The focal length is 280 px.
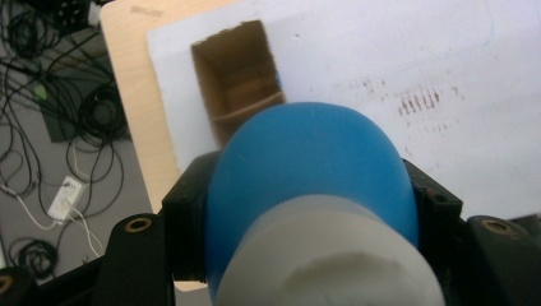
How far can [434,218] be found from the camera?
0.235 ft

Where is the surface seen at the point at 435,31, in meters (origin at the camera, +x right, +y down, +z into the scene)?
(0.287, -0.213, 0.478)

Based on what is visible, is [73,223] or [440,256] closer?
[440,256]

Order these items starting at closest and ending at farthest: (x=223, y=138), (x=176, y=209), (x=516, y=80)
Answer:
(x=176, y=209)
(x=223, y=138)
(x=516, y=80)

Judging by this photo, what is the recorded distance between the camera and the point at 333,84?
19.55 inches

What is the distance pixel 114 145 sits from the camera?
1.256 meters

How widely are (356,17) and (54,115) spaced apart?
135.4 centimetres

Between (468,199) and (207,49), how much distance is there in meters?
0.499

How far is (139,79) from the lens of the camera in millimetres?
544

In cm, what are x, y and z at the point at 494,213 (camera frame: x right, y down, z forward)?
(39.0, 10.5, 47.9)

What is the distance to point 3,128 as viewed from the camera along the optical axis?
1.302 m

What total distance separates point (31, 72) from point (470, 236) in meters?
1.667

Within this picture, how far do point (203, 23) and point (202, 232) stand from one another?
526 millimetres

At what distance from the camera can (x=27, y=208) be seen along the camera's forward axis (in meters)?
1.313

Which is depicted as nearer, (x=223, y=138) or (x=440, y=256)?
(x=440, y=256)

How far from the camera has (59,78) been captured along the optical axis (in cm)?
121.5

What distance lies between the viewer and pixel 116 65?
549mm

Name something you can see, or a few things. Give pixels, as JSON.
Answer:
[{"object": "white cap", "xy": [332, 254]}]
